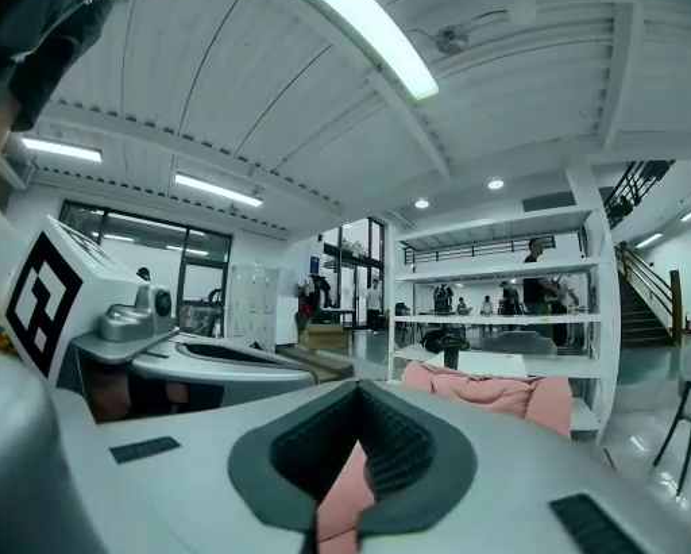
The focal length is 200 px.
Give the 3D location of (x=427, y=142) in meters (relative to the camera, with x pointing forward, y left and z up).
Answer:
(1.814, -0.828, 1.406)

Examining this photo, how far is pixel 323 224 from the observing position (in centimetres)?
416.2

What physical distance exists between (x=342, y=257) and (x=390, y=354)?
3.945m

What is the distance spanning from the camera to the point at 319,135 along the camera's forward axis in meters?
2.040

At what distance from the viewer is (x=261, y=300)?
163.17 inches

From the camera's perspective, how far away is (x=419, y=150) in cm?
215.2

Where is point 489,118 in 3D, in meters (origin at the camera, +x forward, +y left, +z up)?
(1.469, -1.406, 1.609)

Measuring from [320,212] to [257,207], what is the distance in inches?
49.41

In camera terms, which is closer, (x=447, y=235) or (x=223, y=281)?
(x=447, y=235)

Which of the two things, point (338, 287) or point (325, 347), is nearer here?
point (325, 347)

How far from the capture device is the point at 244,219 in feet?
14.133

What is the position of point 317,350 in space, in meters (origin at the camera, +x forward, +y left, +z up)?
(3.941, 0.563, -1.465)

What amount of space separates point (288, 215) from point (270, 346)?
9.150ft

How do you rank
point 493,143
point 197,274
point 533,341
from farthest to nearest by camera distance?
point 197,274, point 493,143, point 533,341

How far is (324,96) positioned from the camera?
5.015 ft

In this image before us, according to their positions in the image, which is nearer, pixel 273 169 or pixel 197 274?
pixel 273 169

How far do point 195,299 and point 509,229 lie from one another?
17.409 feet

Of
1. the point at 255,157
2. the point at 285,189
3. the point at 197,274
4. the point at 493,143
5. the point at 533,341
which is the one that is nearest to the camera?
the point at 533,341

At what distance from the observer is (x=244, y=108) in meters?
1.600

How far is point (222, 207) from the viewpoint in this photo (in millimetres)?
3757

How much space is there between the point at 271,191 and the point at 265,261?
183.1 centimetres

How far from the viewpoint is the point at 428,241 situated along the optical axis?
218.7 centimetres

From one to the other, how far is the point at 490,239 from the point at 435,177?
1.179 m
